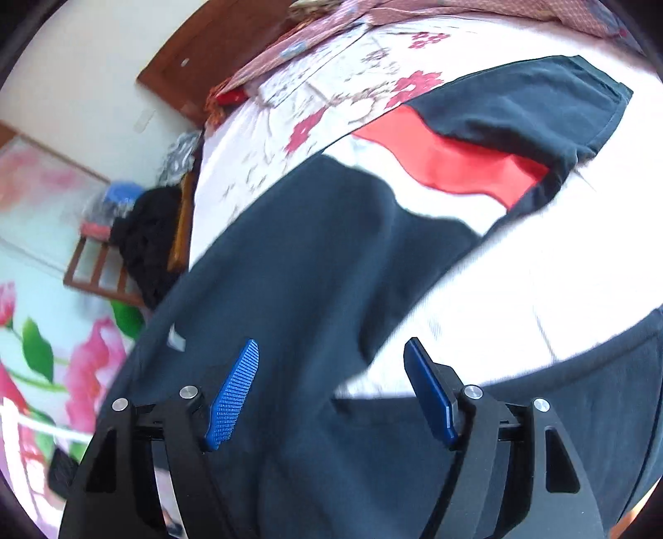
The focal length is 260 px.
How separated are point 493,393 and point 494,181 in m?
0.182

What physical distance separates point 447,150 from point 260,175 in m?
0.378

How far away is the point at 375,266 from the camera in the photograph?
9.16 inches

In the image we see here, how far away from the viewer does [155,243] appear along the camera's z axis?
30.11 inches

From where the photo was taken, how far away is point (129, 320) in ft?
3.361

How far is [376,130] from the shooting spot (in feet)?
0.961

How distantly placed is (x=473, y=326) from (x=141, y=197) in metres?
1.122

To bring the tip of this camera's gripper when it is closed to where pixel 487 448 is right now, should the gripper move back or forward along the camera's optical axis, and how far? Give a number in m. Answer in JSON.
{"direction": "back", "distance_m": 0.084}

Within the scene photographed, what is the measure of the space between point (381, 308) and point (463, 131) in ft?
0.708

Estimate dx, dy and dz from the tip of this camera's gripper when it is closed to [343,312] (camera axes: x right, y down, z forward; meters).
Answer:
(0.010, -0.004, 0.099)

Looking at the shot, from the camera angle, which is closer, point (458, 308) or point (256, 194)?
point (458, 308)

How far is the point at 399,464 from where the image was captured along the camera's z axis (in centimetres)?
16.1

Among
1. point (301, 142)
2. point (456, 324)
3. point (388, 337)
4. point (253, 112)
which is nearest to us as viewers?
point (456, 324)

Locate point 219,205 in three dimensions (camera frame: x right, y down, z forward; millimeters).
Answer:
(-272, -172, 565)

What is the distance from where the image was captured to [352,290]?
23.1 centimetres

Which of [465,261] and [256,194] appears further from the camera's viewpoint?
[256,194]

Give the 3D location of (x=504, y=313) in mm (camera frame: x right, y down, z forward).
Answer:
(139, 29, 170)

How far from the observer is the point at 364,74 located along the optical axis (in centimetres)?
41.4

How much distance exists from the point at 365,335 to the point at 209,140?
3.866ft

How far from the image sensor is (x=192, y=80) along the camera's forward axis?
40.10 inches

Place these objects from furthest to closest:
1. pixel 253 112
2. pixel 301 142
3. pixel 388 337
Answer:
pixel 253 112 > pixel 301 142 > pixel 388 337

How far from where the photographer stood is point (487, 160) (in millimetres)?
198

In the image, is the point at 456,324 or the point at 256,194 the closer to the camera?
the point at 456,324

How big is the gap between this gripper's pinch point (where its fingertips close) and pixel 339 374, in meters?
0.108

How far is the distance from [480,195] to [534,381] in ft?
0.548

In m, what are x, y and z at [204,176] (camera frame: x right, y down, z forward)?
(-0.443, -0.349, 0.763)

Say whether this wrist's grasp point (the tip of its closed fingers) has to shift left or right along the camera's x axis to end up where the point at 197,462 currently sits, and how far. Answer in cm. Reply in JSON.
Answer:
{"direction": "left", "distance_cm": 3.4}
